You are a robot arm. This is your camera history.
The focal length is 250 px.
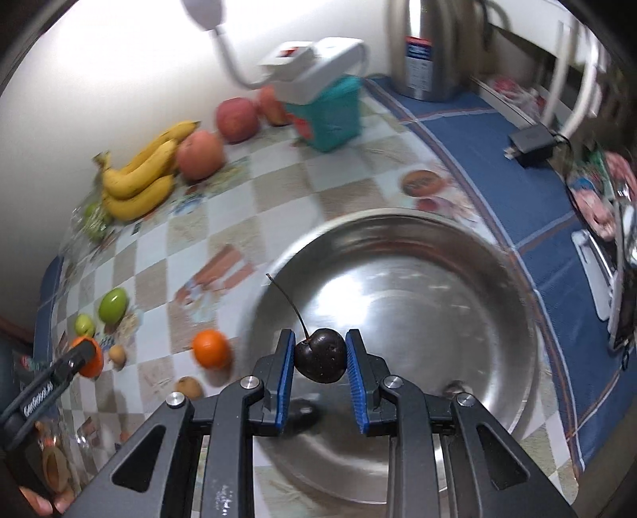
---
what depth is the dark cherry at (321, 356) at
The camera is 0.106 m from the dark cherry at (321, 356).

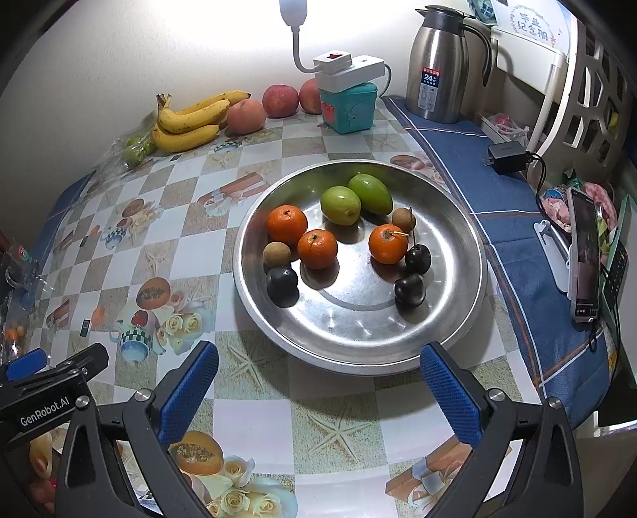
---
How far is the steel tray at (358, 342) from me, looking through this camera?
About 0.192 m.

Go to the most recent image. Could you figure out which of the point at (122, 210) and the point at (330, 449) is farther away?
The point at (122, 210) is the farther one.

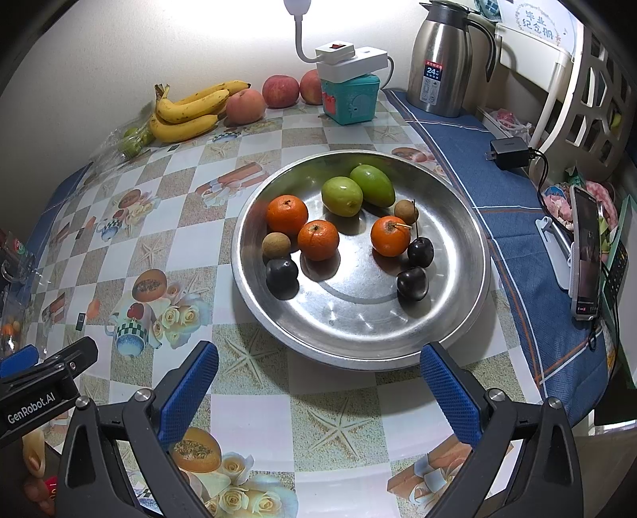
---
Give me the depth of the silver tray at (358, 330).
The camera is 0.191 m from the silver tray at (358, 330).

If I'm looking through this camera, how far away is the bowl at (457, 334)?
Looks like 0.150 m.

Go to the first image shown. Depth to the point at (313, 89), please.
0.187 m, roughly.

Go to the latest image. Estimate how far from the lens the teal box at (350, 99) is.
It's 0.302 m away.

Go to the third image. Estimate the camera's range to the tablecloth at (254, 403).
Maybe 0.165 m.

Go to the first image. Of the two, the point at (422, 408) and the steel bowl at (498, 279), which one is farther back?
It would be the steel bowl at (498, 279).

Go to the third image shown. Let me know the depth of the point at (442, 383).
Close to 0.081 m.

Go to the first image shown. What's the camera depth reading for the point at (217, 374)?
Somewhere near 0.199 m.

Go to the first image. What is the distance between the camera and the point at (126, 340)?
Maybe 0.236 m.

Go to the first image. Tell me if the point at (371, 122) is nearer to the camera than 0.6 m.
Yes

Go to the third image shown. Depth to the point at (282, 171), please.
That's 0.242 m.

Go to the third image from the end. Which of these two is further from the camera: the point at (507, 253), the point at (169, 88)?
The point at (169, 88) is the more distant one.

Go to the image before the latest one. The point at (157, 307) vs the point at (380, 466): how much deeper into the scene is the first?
Roughly 0.083 m.

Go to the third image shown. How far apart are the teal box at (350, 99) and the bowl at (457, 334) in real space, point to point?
Close to 0.348 m.

